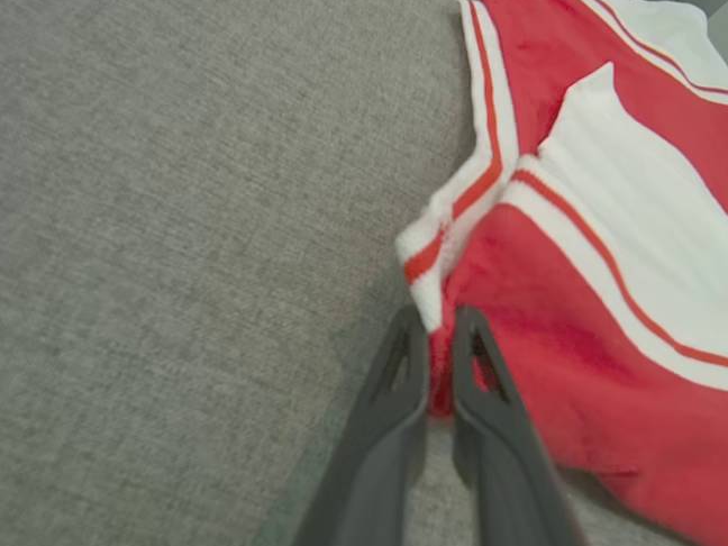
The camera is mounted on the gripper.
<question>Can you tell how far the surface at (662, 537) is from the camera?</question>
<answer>13.2 centimetres.</answer>
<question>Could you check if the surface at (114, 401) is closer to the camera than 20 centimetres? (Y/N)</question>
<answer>Y.</answer>
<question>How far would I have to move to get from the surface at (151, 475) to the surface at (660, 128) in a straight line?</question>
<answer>21.9 centimetres.</answer>
